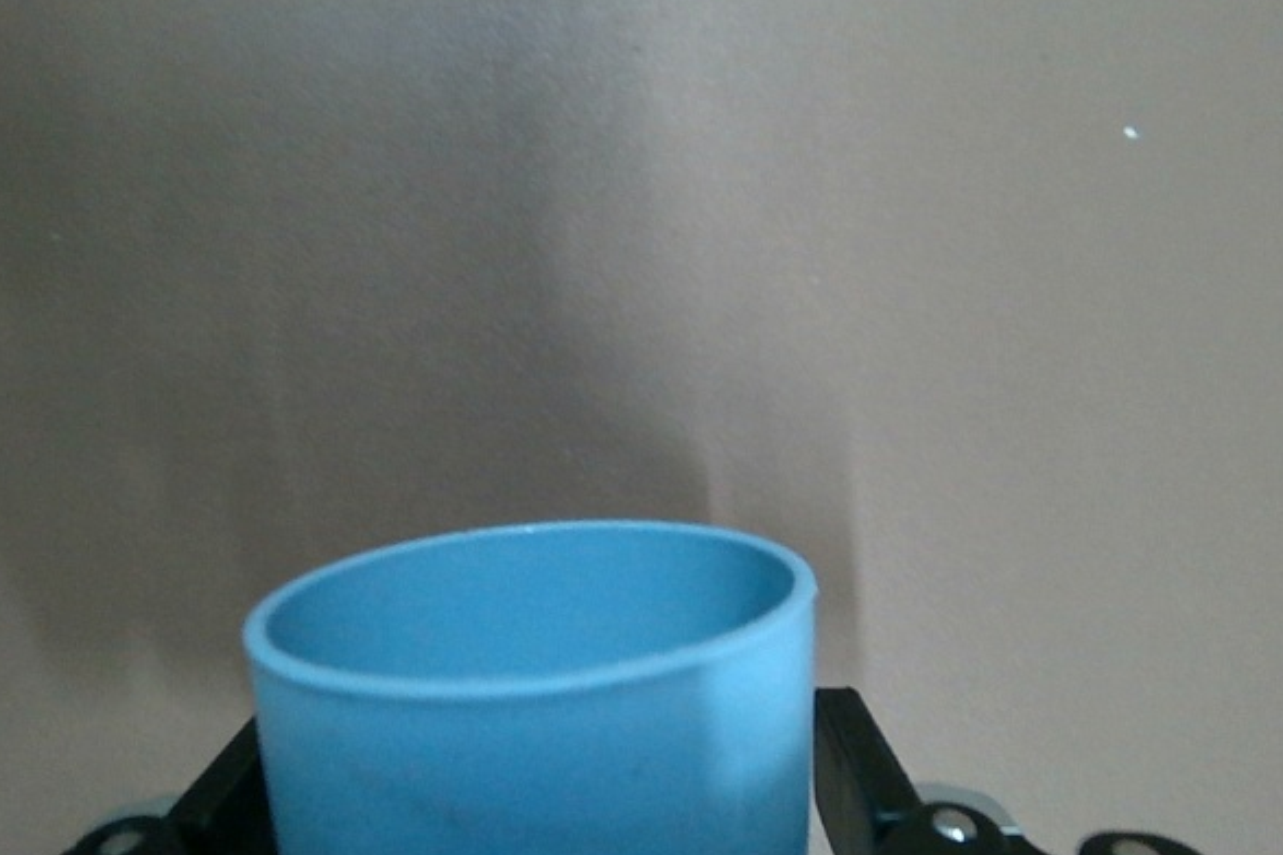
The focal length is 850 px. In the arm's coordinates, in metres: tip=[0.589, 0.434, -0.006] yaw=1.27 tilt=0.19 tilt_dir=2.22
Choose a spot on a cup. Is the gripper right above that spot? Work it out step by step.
Cup: at (543, 731)
Going straight down, the gripper lands at: (568, 724)
Error right in the image: about -0.007 m
Error up in the image: about 0.022 m
Image right, in the arm's axes = (cos(yaw), sin(yaw)) = (cos(1.27), sin(1.27)) = (0.296, 0.955)
Image up, in the arm's axes = (-sin(yaw), cos(yaw)) = (-0.955, 0.296)
Move = error right * image right + error up * image up = -0.007 * (0.296, 0.955) + 0.022 * (-0.955, 0.296) = (-0.023, 0.000) m
Goal = tip + move = (0.589, 0.434) + (-0.023, 0.000) = (0.566, 0.434) m
Length of the move = sqrt((-0.023)^2 + 0.000^2) = 0.023 m
Lined up (within 0.02 m)? 0.023 >= 0.02, so no
